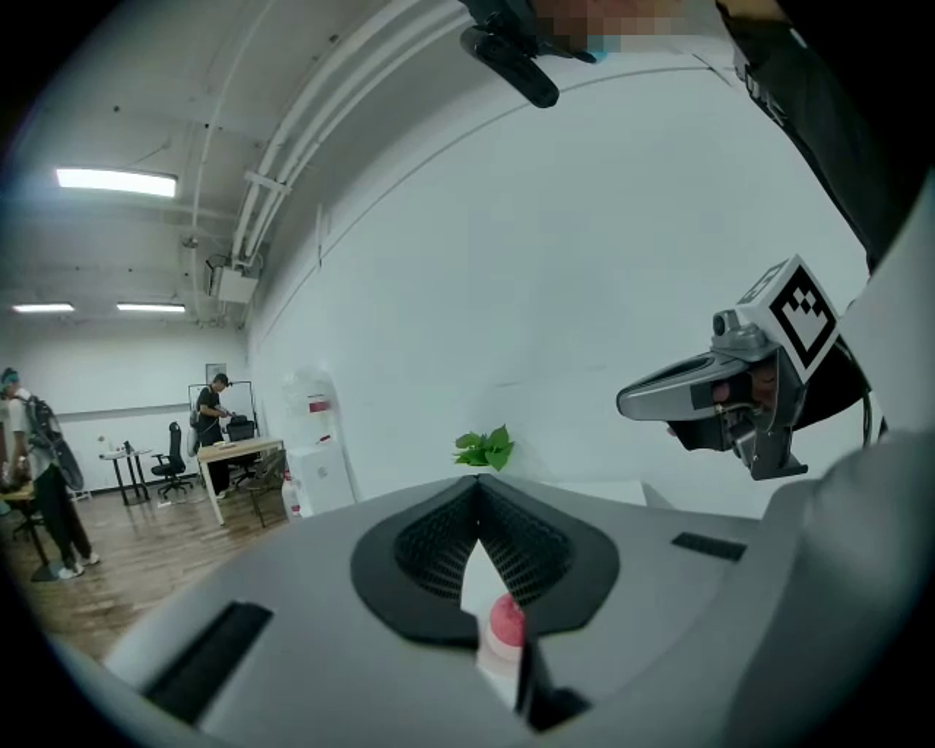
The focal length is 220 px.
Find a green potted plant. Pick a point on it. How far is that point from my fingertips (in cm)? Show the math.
Where the fingertips would meet: pixel (484, 473), depth: about 11.0 cm
Green potted plant: pixel (498, 447), depth: about 60.2 cm
Ahead = object depth - fingertip depth = 60.2 - 11.0 = 49.2 cm
Right of the fingertips: about 7.4 cm
Down from the fingertips: about 16.0 cm
Total distance = sqrt(ahead^2 + right^2 + down^2) = sqrt(49.2^2 + 7.4^2 + 16.0^2) = 52.3 cm
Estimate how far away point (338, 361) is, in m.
1.192
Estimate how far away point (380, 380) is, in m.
0.986
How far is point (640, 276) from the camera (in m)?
0.466
